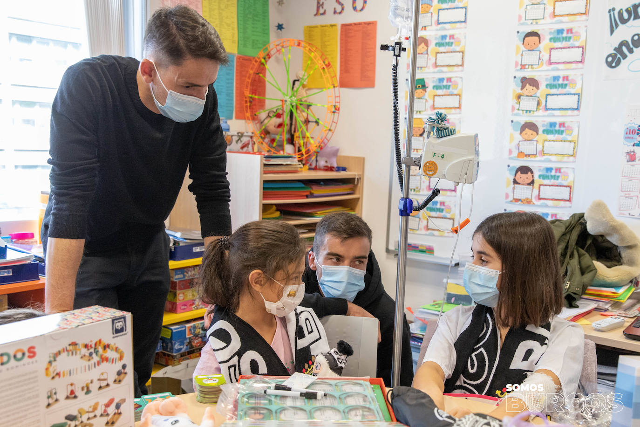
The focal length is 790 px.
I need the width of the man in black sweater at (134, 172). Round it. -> Looks like 0.4 meters.
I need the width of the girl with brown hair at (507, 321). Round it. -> Looks like 0.3 meters.
